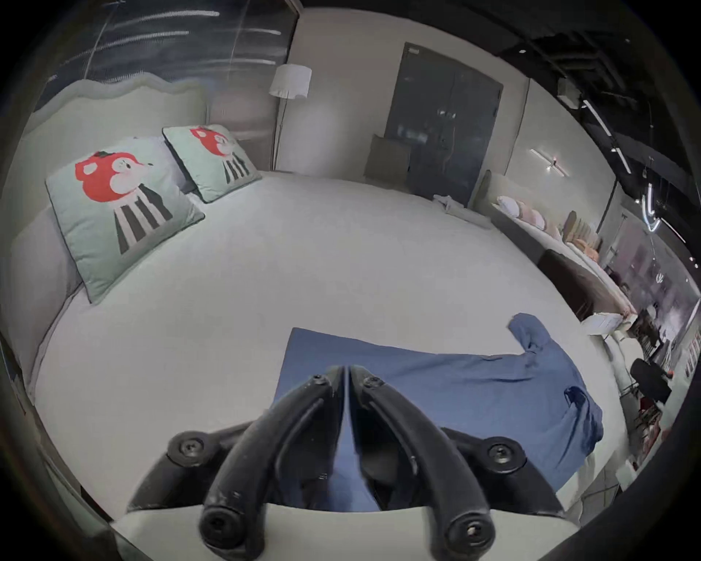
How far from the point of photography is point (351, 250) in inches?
19.68

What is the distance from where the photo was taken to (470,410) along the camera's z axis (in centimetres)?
22.6

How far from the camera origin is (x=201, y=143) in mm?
561

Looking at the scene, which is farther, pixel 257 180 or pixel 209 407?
pixel 257 180

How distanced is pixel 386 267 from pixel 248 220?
1.346ft

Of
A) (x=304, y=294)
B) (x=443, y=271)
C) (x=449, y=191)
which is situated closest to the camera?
(x=304, y=294)

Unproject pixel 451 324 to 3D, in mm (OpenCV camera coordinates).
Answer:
(191, 85, 358)

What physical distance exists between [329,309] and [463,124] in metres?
3.03

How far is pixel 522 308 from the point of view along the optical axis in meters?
0.45

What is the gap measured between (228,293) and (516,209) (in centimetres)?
306.6

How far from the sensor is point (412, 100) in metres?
1.85

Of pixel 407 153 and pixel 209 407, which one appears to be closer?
pixel 209 407

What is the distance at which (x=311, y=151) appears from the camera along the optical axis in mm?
2250

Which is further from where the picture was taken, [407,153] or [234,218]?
[407,153]

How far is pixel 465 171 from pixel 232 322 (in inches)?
124.04

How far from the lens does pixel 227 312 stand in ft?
0.95

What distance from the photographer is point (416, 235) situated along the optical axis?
0.66 metres

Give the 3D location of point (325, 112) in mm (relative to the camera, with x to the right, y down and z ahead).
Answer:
(-301, -2024, 1960)

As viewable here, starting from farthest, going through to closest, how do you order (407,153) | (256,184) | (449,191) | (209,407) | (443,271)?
(449,191), (407,153), (256,184), (443,271), (209,407)

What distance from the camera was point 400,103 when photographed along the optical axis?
6.177 feet

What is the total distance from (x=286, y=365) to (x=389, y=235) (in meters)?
0.48

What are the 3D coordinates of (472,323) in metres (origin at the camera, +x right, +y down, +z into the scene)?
(0.247, 0.088, 0.371)

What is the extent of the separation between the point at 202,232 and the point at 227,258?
168 mm
